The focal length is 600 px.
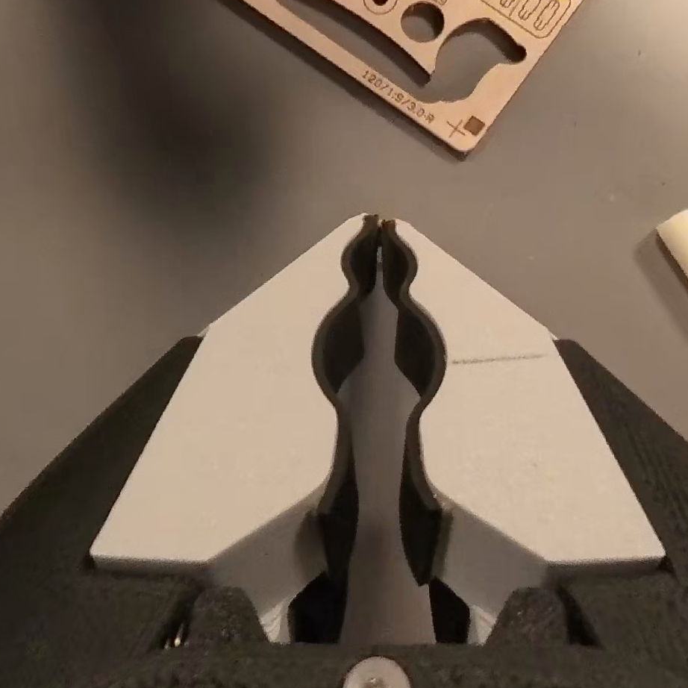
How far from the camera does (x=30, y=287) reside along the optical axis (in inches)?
6.58

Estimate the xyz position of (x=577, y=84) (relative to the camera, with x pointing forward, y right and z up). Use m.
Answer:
(0.152, 0.064, 0.071)

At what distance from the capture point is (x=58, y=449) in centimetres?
16.7

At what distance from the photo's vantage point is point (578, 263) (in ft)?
0.501

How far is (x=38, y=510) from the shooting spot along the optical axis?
75 mm

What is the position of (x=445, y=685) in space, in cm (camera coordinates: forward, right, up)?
(5.4, 0.9, -2.8)

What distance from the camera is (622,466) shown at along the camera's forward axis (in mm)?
75

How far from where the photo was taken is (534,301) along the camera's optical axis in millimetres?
154

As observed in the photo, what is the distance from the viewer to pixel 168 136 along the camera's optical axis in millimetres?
163

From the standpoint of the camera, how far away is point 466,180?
0.155m

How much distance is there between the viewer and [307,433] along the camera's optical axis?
0.269 ft

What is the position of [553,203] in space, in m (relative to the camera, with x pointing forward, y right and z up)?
(0.153, 0.057, 0.039)
